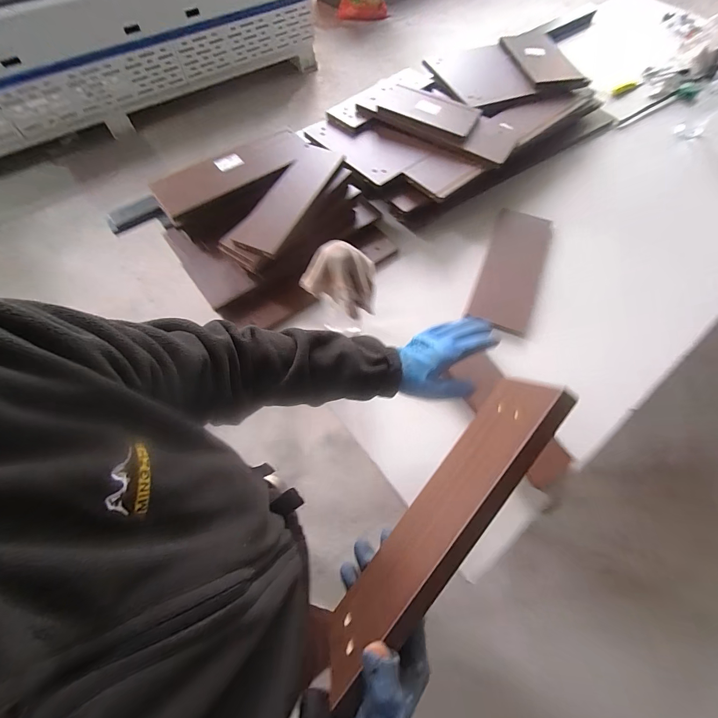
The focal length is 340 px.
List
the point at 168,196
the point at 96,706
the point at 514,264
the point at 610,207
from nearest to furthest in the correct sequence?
the point at 96,706 → the point at 168,196 → the point at 514,264 → the point at 610,207

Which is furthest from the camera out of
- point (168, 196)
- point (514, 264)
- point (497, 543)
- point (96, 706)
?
point (514, 264)

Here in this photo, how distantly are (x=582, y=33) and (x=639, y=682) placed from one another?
2699 millimetres

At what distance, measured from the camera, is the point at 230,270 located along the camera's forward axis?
840mm

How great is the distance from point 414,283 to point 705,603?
163.1 cm

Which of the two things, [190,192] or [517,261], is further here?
[517,261]

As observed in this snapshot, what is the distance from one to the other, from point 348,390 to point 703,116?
1.73 meters

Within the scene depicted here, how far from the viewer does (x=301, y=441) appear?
1.60 metres

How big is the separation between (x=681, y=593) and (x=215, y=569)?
182.0 cm

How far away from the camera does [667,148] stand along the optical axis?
3.892 ft

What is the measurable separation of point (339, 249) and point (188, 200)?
0.49 m

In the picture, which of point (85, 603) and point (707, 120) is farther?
point (707, 120)

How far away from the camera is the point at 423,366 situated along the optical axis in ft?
1.50

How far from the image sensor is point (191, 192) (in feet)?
2.68

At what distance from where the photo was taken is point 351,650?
30.1 centimetres

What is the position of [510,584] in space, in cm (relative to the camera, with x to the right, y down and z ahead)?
(60.2, 89.9, 134.8)

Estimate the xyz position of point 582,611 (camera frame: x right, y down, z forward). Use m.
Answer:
(0.830, 0.937, 1.255)

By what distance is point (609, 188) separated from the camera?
108.3 cm

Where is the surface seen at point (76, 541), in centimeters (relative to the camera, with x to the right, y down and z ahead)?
(-14.9, 9.6, 17.9)

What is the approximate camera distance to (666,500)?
58.40 inches

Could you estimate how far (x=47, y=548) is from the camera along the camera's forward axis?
0.550 ft

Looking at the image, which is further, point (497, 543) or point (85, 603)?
point (497, 543)

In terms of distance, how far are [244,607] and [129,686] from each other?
0.08m
